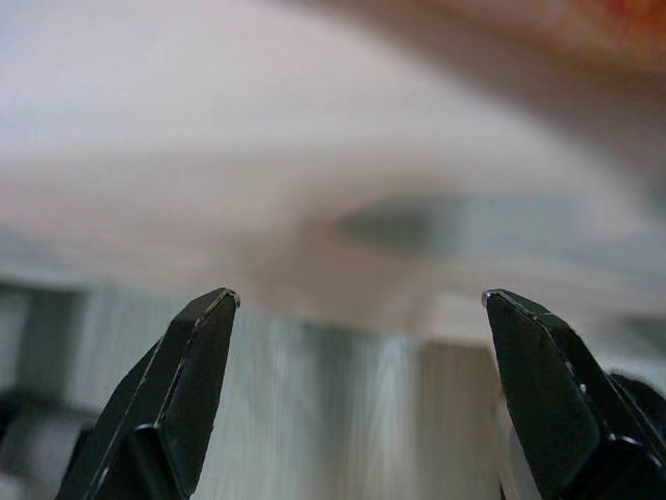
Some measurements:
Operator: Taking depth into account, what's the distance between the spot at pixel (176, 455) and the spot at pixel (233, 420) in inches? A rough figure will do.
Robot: 22 in.
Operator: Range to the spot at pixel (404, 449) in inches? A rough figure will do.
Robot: 20 in.
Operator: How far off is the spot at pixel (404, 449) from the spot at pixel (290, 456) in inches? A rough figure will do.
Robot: 6 in.
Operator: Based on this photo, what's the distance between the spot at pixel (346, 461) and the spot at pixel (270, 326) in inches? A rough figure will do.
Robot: 8 in.
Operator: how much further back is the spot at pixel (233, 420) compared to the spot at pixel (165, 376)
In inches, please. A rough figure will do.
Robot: 20 in.
